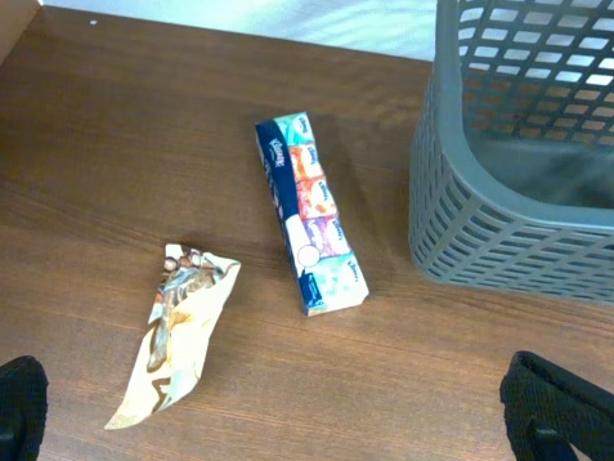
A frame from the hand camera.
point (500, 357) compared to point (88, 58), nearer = point (500, 357)
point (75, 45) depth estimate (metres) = 0.694
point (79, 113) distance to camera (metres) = 0.634
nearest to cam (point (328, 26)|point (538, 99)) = point (538, 99)
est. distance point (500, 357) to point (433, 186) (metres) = 0.255
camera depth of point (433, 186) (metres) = 0.386
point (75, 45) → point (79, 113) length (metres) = 0.152
